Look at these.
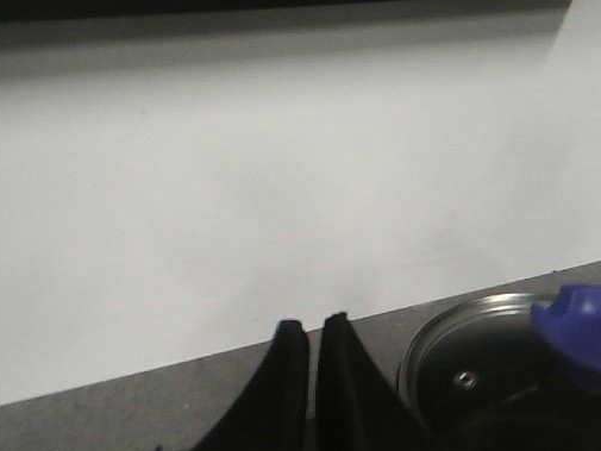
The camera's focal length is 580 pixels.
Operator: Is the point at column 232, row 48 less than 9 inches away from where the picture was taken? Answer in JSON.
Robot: {"estimate": false}
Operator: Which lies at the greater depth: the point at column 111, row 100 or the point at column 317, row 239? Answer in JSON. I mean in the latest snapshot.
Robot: {"estimate": "point at column 317, row 239"}
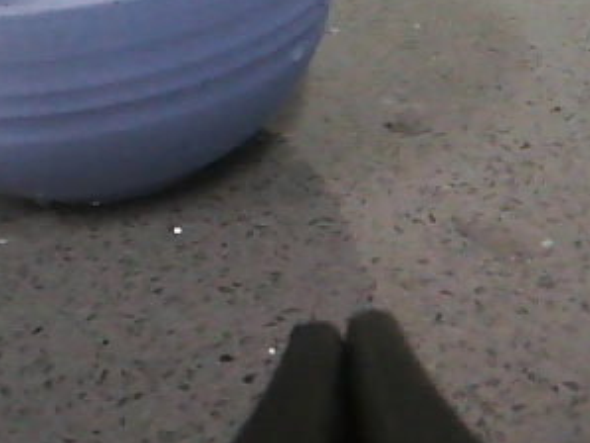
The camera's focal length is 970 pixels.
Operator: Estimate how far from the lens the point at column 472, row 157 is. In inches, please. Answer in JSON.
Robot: {"estimate_in": 10.9}
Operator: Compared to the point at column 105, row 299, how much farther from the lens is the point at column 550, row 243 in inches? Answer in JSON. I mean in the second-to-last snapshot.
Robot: {"estimate_in": 5.8}
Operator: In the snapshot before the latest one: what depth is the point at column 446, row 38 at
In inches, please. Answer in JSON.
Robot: {"estimate_in": 18.1}
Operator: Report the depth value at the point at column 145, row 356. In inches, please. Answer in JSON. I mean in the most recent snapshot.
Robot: {"estimate_in": 8.7}
